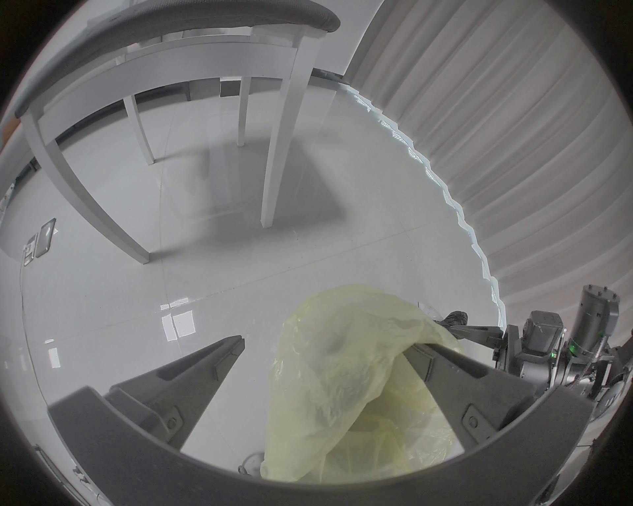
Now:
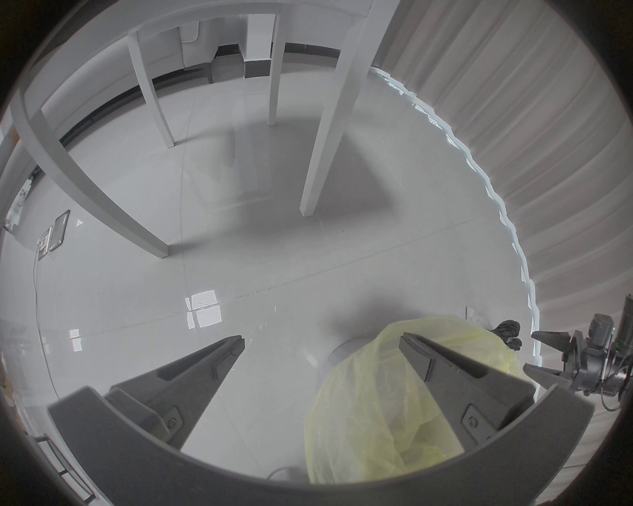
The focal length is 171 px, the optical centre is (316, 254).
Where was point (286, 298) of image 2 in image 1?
[250, 296]
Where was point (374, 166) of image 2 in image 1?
[331, 181]
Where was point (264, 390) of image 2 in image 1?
[233, 377]
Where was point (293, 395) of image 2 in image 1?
[259, 381]
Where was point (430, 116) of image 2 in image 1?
[394, 131]
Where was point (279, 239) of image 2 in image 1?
[244, 247]
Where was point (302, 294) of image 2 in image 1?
[263, 292]
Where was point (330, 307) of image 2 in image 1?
[288, 303]
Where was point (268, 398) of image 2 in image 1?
[237, 384]
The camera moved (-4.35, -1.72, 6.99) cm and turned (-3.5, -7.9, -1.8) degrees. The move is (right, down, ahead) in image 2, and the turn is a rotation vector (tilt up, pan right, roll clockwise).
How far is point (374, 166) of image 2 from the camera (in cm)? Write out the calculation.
Same point in image 1: (331, 181)
Lens distortion: too large to triangulate
Depth ≈ 50.3 cm
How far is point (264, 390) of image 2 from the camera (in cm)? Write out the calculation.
Same point in image 1: (233, 377)
Lens distortion: too large to triangulate
Depth ≈ 25.8 cm
